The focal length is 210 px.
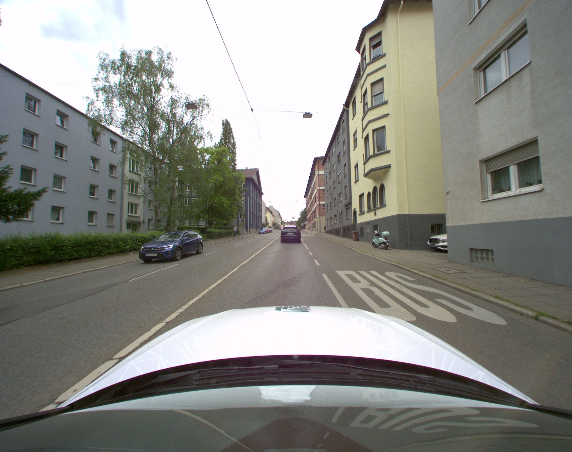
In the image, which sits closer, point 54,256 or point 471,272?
point 471,272

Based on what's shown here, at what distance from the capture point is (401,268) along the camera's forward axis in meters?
8.03

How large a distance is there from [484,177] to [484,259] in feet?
8.76

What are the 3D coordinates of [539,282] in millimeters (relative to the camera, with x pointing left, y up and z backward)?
(-6141, -1405, -5262)

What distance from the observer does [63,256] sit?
32.3 feet

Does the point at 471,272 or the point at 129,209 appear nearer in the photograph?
the point at 471,272

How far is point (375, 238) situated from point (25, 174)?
86.3ft

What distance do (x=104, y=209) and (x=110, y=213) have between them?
69 cm

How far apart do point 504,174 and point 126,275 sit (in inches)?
516

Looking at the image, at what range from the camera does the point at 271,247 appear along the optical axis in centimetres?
1573

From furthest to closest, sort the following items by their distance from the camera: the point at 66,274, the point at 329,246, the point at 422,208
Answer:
the point at 329,246 > the point at 422,208 > the point at 66,274

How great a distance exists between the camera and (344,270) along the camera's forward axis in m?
7.45

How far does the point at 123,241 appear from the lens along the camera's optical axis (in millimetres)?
13173

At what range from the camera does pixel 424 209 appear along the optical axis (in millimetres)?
12957

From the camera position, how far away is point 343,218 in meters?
27.2

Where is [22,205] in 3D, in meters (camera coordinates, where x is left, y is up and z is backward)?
(11.38, 0.81, -9.12)

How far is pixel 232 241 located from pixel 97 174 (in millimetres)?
15101

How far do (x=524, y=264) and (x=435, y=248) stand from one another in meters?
5.87

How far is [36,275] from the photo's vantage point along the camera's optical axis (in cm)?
788

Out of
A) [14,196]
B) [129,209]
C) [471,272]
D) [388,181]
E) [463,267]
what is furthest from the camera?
[129,209]

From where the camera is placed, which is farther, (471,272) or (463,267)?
(463,267)

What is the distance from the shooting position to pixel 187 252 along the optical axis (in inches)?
468

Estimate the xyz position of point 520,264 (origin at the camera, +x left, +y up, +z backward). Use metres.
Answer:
(-6.44, -1.09, -5.98)
